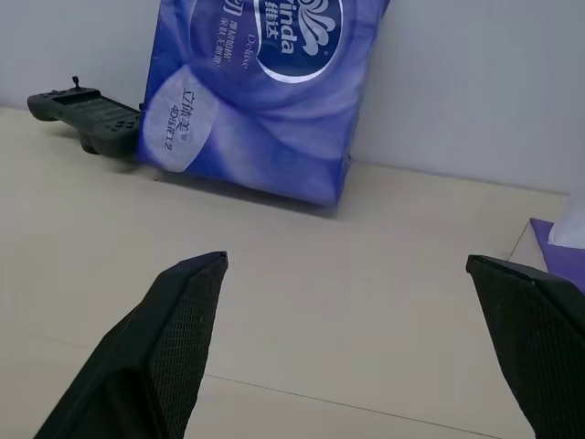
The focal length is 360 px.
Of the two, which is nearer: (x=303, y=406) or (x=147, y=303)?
(x=147, y=303)

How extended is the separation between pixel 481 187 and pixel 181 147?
1.391 ft

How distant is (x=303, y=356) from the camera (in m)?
0.240

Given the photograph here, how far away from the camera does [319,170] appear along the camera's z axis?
0.383m

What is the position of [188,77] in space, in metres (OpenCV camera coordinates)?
(-0.113, -0.159, 0.400)

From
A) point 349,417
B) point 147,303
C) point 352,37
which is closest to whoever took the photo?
point 147,303

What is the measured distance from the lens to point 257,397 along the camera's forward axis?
0.688ft

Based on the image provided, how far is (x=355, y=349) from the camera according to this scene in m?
0.250

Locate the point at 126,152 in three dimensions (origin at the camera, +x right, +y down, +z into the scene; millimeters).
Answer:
(-200, -82, 438)

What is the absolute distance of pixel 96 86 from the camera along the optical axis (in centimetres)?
55.0

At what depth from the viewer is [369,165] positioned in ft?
1.776

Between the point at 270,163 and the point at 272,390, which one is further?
the point at 270,163

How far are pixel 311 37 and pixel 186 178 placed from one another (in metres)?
0.219

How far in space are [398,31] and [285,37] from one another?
0.172 meters

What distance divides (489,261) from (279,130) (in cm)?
32.1

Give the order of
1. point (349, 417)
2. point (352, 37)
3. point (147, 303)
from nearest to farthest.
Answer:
point (147, 303)
point (349, 417)
point (352, 37)

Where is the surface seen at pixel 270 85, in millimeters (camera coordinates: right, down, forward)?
(-21, -145, 387)

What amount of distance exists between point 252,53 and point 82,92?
292mm

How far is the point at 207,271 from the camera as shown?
87 millimetres

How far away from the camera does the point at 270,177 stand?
391 millimetres

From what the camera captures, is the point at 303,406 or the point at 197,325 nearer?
the point at 197,325

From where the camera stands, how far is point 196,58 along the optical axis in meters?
0.397

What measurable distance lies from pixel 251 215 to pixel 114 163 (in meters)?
0.208
